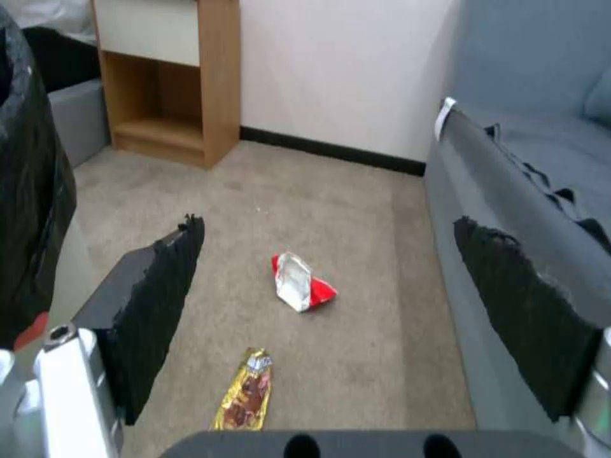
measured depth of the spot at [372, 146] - 1328 mm
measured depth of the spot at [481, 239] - 111 mm
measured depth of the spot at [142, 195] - 962 mm
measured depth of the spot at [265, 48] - 1262 mm
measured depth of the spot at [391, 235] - 955 mm
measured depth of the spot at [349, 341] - 631 mm
